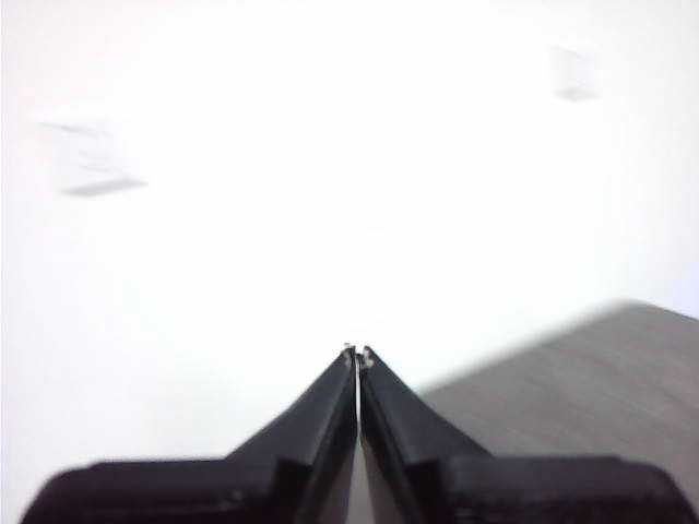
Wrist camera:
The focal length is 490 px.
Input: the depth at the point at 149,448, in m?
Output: 0.73 metres
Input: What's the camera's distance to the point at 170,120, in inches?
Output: 26 inches
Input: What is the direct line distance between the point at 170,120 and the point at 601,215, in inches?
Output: 32 inches
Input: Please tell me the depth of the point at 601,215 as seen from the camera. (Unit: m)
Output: 1.00 metres
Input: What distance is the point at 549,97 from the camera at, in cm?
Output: 91 centimetres
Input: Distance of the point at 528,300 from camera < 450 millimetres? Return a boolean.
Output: False
